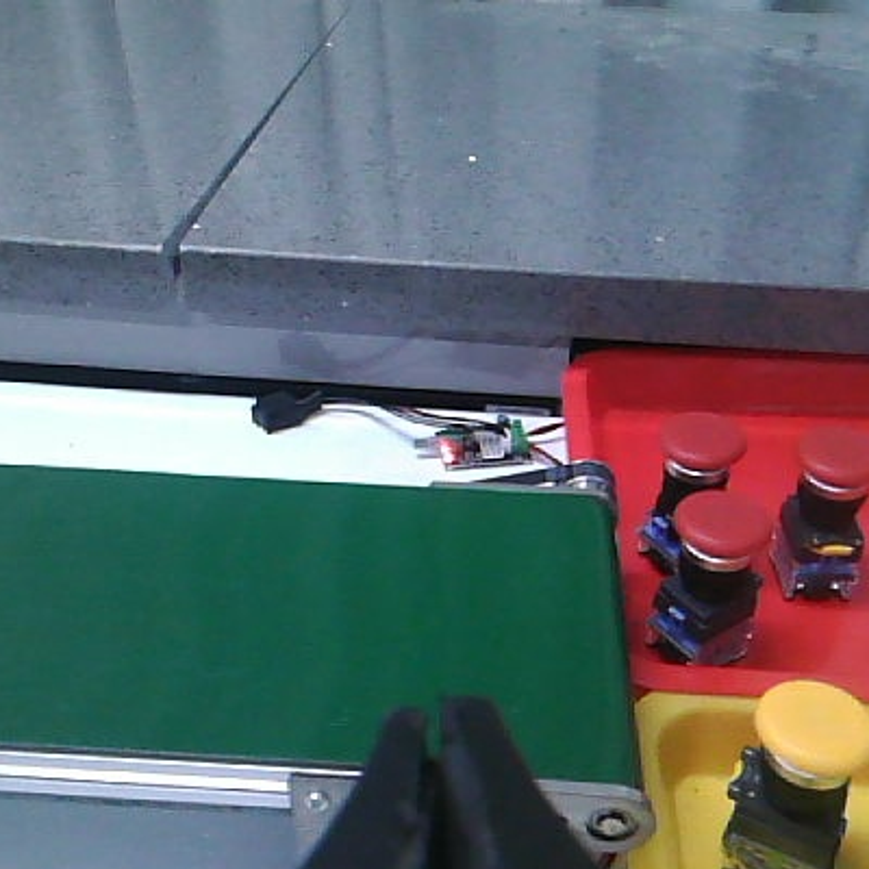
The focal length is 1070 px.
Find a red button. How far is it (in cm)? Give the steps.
Location: (698, 439)
Edges: (663, 442), (746, 442)
Size in the image = 746 - 663 = 83 px
Physical size ≈ 3.5 cm
Depth = focal length * physical size / size in the image = 1070 * 3.5 / 83 = 45.1 cm
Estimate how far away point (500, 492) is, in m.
0.449
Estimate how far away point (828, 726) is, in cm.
33.9
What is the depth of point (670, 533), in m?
0.489
